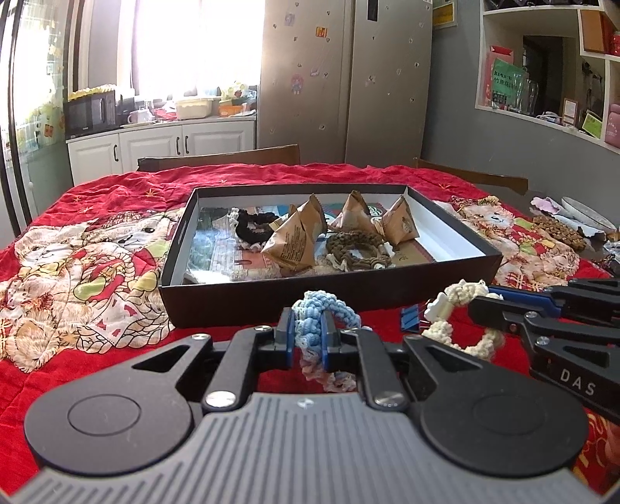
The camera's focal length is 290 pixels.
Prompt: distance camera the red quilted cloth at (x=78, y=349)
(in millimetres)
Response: Along the camera's viewing axis, the red quilted cloth at (x=78, y=349) is 162 millimetres out.

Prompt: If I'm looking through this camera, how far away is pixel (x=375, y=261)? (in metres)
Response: Relative to the camera, pixel (x=375, y=261) sits at a depth of 0.259 metres.

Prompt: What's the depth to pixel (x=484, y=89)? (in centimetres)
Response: The range from the camera to pixel (x=484, y=89) is 100.9 centimetres.

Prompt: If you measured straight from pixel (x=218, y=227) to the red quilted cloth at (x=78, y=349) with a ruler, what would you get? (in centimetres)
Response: Measured point to point, pixel (x=218, y=227) and the red quilted cloth at (x=78, y=349) are 21.3 centimetres apart.

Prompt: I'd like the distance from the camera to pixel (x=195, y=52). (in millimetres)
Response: The distance from the camera to pixel (x=195, y=52) is 1661 millimetres.

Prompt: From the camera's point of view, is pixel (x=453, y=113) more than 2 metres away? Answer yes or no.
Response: no

